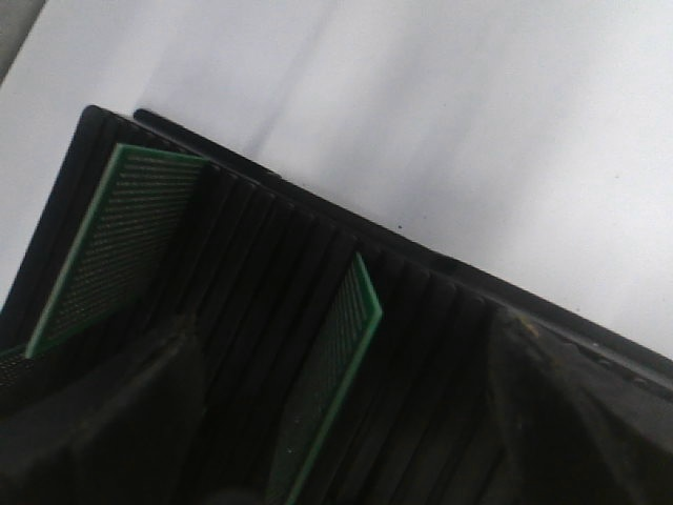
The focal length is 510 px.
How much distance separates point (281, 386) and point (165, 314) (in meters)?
0.06

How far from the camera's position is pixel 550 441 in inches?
3.05

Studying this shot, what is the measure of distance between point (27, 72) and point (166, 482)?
289 mm

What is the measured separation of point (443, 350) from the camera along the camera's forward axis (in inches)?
6.28

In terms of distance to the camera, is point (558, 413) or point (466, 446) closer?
point (558, 413)

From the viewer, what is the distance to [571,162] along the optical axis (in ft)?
0.63

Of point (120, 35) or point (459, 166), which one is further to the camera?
point (120, 35)

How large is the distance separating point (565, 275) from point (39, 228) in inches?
8.55

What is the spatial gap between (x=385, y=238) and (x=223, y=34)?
14.1cm

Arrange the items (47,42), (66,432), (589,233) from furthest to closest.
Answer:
(47,42)
(589,233)
(66,432)

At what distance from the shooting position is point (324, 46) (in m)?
0.24

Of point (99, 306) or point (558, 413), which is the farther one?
point (99, 306)

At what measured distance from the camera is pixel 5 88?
308 mm

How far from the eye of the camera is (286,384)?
0.575 ft

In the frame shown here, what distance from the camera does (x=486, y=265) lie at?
0.635ft

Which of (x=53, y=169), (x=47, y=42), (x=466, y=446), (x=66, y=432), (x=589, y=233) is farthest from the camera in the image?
(x=47, y=42)

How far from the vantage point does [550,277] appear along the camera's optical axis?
18.5cm

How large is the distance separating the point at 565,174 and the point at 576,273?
0.04 metres

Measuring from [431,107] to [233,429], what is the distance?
0.14 meters

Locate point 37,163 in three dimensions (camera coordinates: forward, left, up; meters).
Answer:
(0.285, 0.165, 0.036)

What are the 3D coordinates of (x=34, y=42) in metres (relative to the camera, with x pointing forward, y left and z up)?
(0.308, 0.180, 0.110)

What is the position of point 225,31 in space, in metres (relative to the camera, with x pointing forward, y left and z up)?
(0.260, 0.056, 0.099)

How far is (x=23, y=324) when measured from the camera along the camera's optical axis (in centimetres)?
22.1
